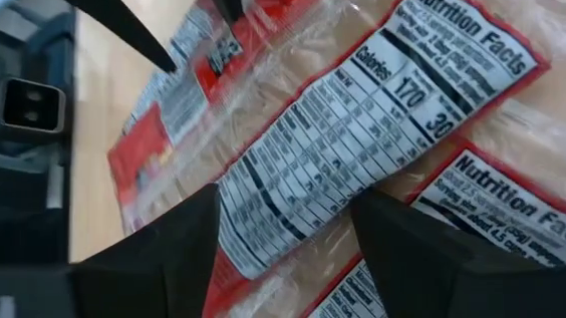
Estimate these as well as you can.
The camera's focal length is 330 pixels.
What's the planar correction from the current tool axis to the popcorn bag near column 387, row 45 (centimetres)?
right: 2.8, then up: 4.8
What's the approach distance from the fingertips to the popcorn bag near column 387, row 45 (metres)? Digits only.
0.006
